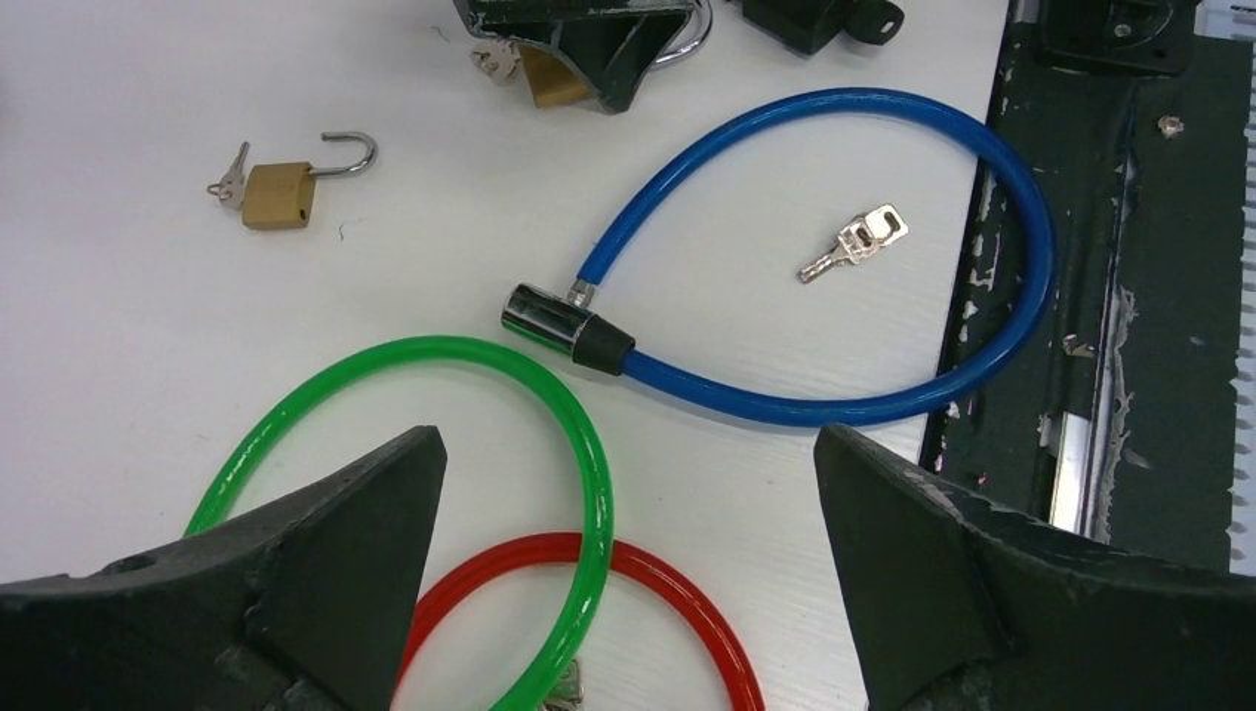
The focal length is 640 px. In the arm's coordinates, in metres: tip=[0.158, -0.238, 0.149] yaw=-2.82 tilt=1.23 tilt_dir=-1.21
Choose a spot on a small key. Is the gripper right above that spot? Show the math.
Small key: at (228, 188)
Going straight down, the gripper lands at: (669, 506)
Offset right in the image ≈ -0.234 m
Offset up in the image ≈ 0.172 m
Image right, in the arm's axes = (cos(yaw), sin(yaw)) = (cos(-2.82), sin(-2.82)) = (-0.949, -0.316)
Image up, in the arm's axes = (-sin(yaw), cos(yaw)) = (0.316, -0.949)
Move = offset right × image right + offset up × image up = -0.234 × (-0.949, -0.316) + 0.172 × (0.316, -0.949) = (0.276, -0.089) m
New position = tip + move = (0.158, -0.238) + (0.276, -0.089) = (0.434, -0.327) m
Distance to move = √(0.276² + (-0.089)²) = 0.290 m
Lined up (within 0.02 m)? 0.290 ≥ 0.02, so no
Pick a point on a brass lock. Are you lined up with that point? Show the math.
Brass lock: at (273, 196)
Going straight down, the gripper lands at: (669, 506)
Offset right in the image ≈ -0.203 m
Offset up in the image ≈ 0.163 m
Image right, in the arm's axes = (cos(yaw), sin(yaw)) = (cos(-2.82), sin(-2.82)) = (-0.949, -0.316)
Image up, in the arm's axes = (-sin(yaw), cos(yaw)) = (0.316, -0.949)
Move = offset right × image right + offset up × image up = -0.203 × (-0.949, -0.316) + 0.163 × (0.316, -0.949) = (0.244, -0.091) m
New position = tip + move = (0.158, -0.238) + (0.244, -0.091) = (0.402, -0.329) m
Distance to move = √(0.244² + (-0.091)²) = 0.260 m
Lined up (within 0.02 m)? 0.260 ≥ 0.02, so no
